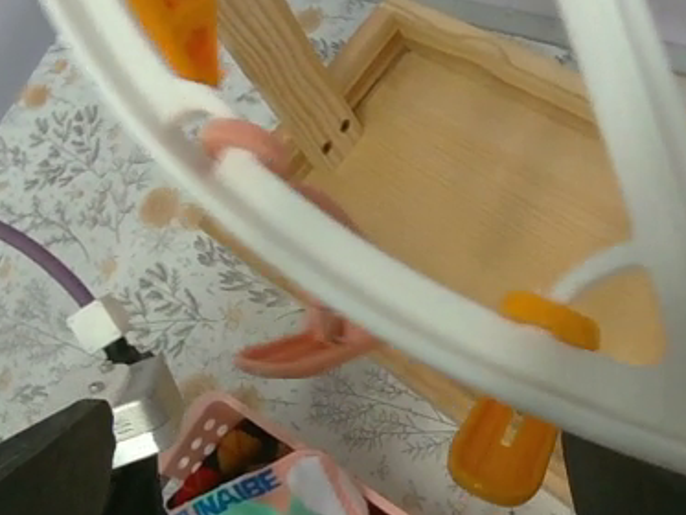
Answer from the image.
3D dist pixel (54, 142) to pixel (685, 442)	76 cm.
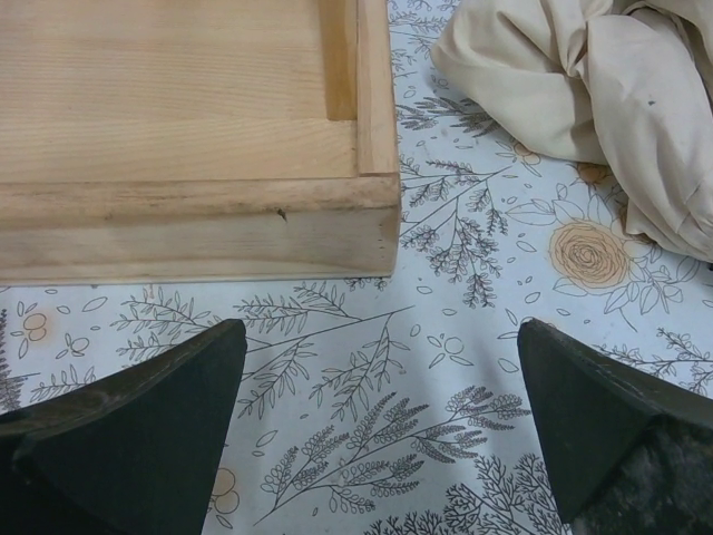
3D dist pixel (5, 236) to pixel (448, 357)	18 cm.
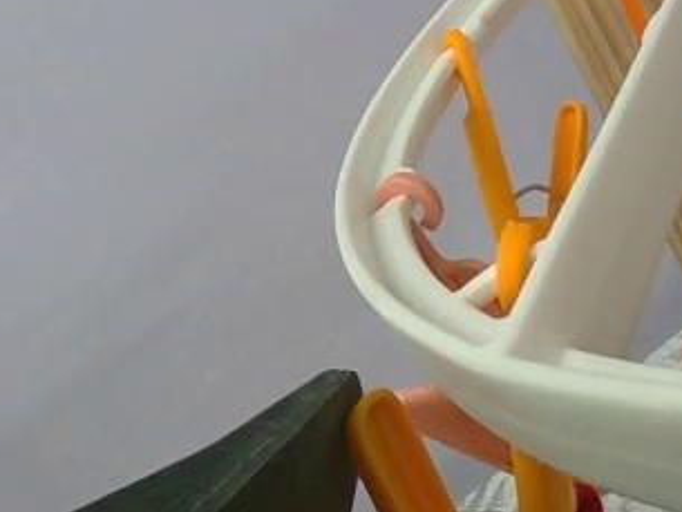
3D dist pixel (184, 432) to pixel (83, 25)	32 cm.
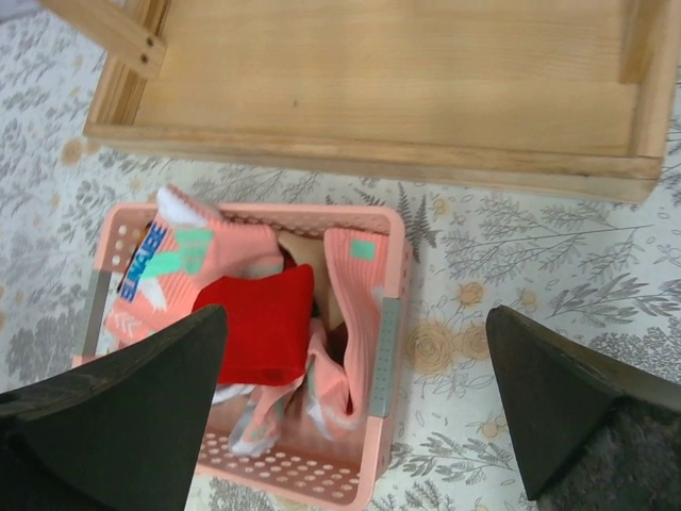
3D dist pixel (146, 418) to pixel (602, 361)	10 cm.
